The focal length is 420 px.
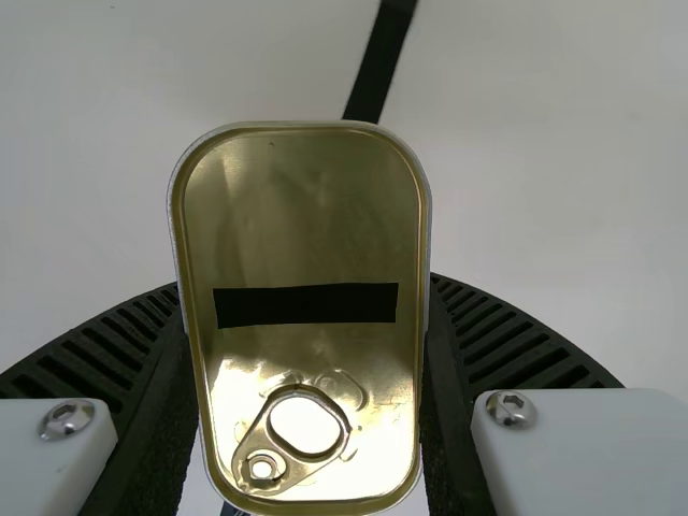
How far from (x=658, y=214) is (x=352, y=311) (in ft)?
0.774

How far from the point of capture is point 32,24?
0.718 ft

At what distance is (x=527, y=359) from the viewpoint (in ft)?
0.261

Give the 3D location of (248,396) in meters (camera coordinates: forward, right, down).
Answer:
(0.096, -0.022, 0.031)

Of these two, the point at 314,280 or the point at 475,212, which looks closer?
the point at 314,280

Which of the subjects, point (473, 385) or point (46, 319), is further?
point (46, 319)

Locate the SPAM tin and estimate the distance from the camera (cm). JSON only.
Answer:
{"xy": [301, 237], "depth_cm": 9.0}

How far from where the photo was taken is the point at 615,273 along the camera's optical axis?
0.805 ft

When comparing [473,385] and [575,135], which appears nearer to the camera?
[473,385]

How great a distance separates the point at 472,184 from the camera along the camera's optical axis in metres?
0.236

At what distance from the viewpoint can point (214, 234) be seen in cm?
8.9

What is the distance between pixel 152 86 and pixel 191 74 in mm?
22

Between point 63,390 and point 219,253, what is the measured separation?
0.037 meters

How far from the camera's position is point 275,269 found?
91 mm

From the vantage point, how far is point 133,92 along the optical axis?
22.5 cm

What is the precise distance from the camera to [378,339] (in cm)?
9.4

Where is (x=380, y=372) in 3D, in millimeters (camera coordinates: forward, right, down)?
(95, 8, 26)

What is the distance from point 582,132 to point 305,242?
0.695 ft
